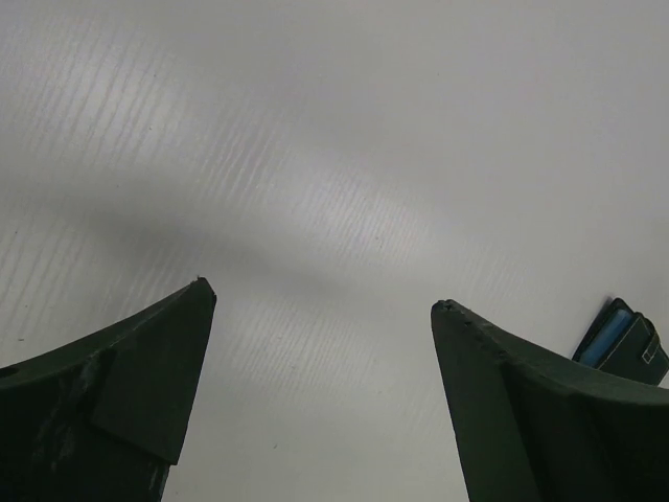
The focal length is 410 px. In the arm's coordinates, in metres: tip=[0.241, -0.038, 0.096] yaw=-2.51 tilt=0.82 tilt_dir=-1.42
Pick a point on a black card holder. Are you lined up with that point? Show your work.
Black card holder: pixel (635, 358)
Going straight down, the gripper lands at: (257, 267)
Offset right in the picture ~ 0.334 m
Offset up in the picture ~ -0.108 m
Picture right, in the arm's axes = (cos(yaw), sin(yaw)) = (cos(-2.51), sin(-2.51)) = (-0.807, -0.590)
Picture up, in the arm's axes = (-sin(yaw), cos(yaw)) = (0.590, -0.807)
Move = offset right * picture right + offset up * picture up = 0.334 * (-0.807, -0.590) + (-0.108) * (0.590, -0.807) = (-0.333, -0.110) m
New position = tip + move = (0.241, -0.038) + (-0.333, -0.110) = (-0.092, -0.148) m
Length of the move = sqrt((-0.333)**2 + (-0.110)**2) = 0.351 m
Lined up (within 0.02 m)? 0.351 >= 0.02, so no
